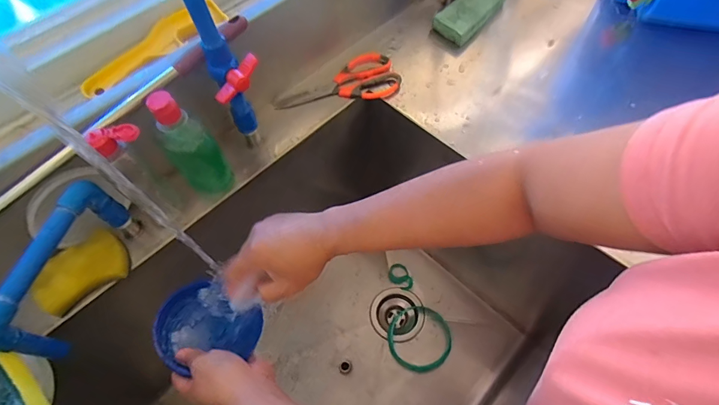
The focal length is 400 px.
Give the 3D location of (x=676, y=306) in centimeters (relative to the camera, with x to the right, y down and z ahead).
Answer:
(16.3, 5.3, 20.4)

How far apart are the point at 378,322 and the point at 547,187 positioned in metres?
0.599

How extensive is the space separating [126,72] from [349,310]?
1.955 feet

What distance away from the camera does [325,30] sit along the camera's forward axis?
0.661 meters

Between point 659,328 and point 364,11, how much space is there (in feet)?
2.136

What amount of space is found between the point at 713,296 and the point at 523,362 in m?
0.681

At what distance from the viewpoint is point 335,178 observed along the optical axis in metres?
1.038

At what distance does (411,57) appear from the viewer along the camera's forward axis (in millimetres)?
681

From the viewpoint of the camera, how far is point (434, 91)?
2.131 ft

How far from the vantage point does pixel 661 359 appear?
19.7cm

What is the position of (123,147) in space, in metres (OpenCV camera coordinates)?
(-0.261, -0.061, 0.438)

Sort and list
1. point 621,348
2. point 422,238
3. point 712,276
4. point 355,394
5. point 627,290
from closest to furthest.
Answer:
point 712,276 < point 621,348 < point 627,290 < point 422,238 < point 355,394

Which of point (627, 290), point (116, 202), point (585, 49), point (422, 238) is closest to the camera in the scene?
point (627, 290)

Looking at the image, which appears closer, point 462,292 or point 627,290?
point 627,290

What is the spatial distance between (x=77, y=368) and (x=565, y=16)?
0.993m

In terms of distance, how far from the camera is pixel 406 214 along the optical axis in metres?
0.386

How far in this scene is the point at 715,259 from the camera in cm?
19.5

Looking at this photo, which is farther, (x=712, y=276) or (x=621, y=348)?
(x=621, y=348)

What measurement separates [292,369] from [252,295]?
41.8 cm

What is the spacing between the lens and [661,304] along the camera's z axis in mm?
213

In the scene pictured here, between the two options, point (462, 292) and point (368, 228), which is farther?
point (462, 292)

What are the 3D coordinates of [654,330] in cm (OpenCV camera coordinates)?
(15.1, 6.5, 20.2)

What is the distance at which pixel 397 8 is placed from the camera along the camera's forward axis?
2.395 feet
